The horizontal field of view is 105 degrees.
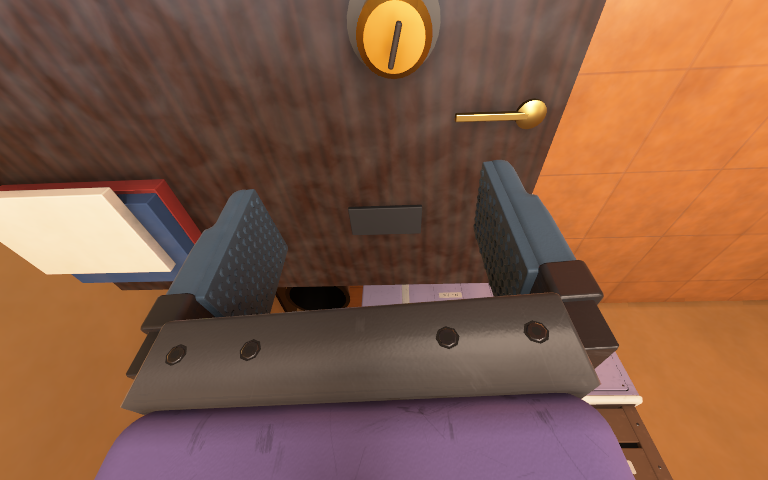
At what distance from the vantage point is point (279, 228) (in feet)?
1.698

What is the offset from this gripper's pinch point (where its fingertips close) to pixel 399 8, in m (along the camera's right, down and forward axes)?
(0.018, -0.176, 0.110)

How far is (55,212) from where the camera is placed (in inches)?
15.77

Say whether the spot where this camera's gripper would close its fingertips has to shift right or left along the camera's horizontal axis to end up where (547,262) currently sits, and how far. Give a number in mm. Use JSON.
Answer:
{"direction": "right", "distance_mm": 48}

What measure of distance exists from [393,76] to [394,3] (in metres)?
0.055

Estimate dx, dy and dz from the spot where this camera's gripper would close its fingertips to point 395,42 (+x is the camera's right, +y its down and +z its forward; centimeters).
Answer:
(1.4, -14.5, 10.5)

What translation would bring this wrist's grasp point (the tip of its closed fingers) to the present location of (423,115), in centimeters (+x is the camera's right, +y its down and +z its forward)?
(5.5, -14.4, 24.2)

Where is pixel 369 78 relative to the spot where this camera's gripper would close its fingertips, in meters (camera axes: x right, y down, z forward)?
(-0.012, -0.175, 0.212)

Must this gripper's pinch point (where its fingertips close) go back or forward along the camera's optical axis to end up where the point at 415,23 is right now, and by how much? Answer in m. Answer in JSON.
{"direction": "forward", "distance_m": 0.117}

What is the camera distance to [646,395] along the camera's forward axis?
1.670m

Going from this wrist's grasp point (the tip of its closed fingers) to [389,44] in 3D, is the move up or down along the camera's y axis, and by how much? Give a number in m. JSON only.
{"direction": "up", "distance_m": 0.158}

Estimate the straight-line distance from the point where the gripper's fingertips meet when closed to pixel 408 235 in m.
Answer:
0.399

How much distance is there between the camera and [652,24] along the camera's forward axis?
3.075 feet

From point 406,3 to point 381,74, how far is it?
5.8 centimetres

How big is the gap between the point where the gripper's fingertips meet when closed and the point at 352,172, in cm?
31.8

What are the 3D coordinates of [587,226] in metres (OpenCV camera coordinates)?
(1.080, -0.072, 1.565)

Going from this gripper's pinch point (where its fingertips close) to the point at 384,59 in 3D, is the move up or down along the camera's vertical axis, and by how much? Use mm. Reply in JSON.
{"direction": "up", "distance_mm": 150}

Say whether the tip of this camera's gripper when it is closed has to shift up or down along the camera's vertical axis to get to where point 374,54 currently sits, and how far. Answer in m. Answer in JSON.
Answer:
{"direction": "up", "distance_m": 0.153}

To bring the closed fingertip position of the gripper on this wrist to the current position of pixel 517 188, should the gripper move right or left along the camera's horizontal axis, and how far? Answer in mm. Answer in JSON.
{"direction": "right", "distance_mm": 50}

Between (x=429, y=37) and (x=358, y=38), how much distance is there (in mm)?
62
